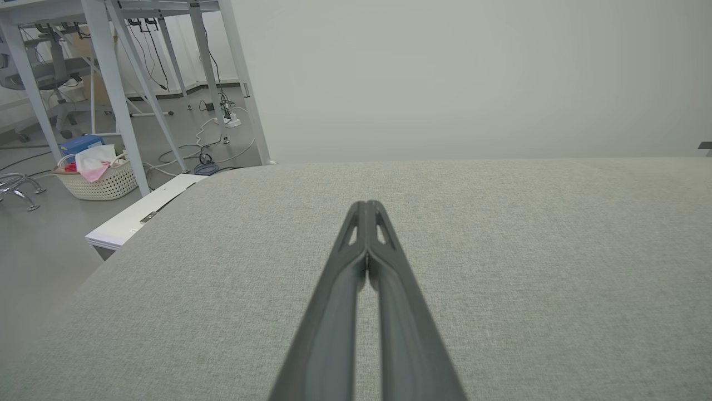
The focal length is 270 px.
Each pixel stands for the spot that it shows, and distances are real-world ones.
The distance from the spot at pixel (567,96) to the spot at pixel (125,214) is 46.5 in.
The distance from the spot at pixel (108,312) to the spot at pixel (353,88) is 23.1 in.
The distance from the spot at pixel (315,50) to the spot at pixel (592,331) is 25.7 in.
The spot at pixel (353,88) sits 25.5 in from the camera.
